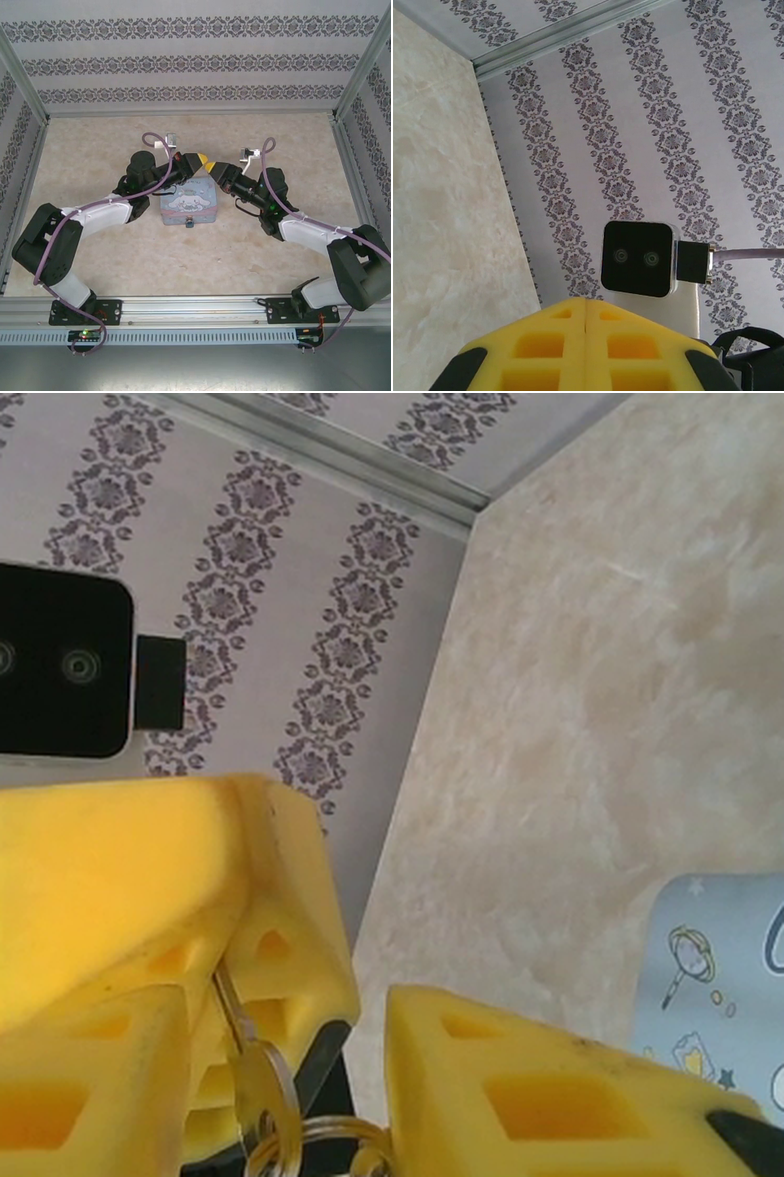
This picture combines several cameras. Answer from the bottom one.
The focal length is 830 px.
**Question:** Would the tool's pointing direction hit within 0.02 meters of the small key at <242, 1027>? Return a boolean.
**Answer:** true

